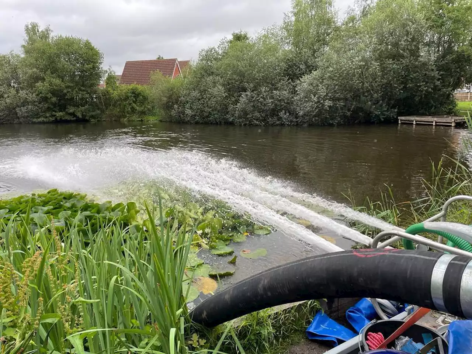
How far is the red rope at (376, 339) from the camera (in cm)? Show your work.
Edge pixels: (365, 340), (384, 340)
Physical span ≈ 11.4 cm
Span in the image = 384 - 365 = 19 px
Focal length ≈ 350 px
Distance from the camera = focal length × physical span / span in the image = 350 × 11.4 / 19 = 210.0 cm
